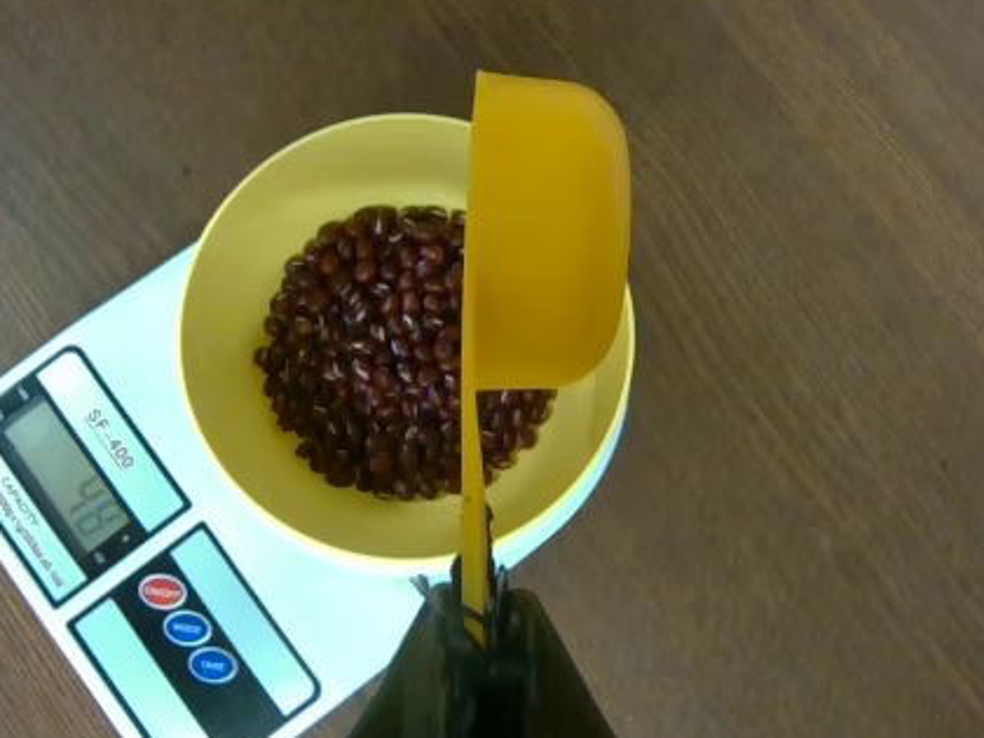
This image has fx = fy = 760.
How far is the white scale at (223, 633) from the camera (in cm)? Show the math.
Physical size ~ 15.3 cm
Edge pixels: (52, 340), (307, 728)
Size in pixels = sqrt((307 - 52)**2 + (728 - 340)**2) = 464 px
Distance from the camera = focal length * physical size / size in pixels = 760 * 15.3 / 464 = 25.1 cm
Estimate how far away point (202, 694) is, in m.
0.242
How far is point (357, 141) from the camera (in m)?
0.211
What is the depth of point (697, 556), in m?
0.282
